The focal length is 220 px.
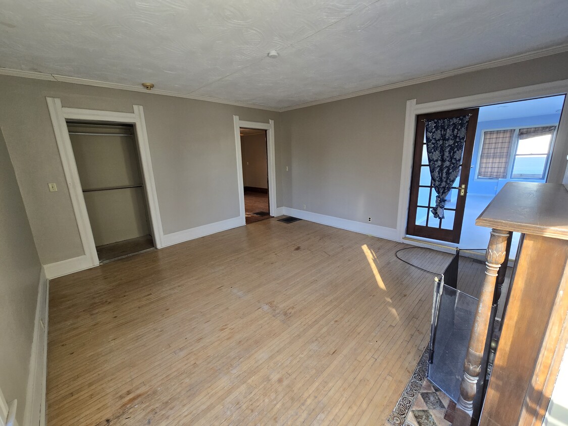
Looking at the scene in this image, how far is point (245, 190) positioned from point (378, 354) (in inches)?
345

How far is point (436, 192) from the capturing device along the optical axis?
367 cm

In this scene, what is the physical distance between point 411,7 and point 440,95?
2.09m

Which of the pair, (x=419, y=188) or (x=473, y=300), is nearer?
(x=473, y=300)

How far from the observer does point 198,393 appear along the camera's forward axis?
5.11 ft

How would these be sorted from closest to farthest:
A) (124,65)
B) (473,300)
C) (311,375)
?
(473,300), (311,375), (124,65)

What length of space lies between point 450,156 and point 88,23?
14.8 feet

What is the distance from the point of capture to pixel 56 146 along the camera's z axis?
2998 millimetres

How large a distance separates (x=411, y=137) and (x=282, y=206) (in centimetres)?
340

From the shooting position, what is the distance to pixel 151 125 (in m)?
3.72

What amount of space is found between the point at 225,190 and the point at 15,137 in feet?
9.72

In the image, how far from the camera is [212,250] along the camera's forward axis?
395 cm

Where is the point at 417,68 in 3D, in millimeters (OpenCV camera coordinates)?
(1791, -1936, 2975)

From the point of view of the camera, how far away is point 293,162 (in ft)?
18.5

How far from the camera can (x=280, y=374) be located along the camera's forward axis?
1.67 metres

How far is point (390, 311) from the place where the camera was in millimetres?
2305

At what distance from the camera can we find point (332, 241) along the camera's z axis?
166 inches

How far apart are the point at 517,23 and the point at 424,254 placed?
9.37ft

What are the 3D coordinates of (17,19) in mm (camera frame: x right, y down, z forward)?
(-2046, -1485, 1709)

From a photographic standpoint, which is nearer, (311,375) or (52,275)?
(311,375)

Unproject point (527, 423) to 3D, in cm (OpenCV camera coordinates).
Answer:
(102, 88, 93)

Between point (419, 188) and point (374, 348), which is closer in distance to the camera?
point (374, 348)

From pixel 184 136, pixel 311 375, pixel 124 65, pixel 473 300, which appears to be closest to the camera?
pixel 473 300
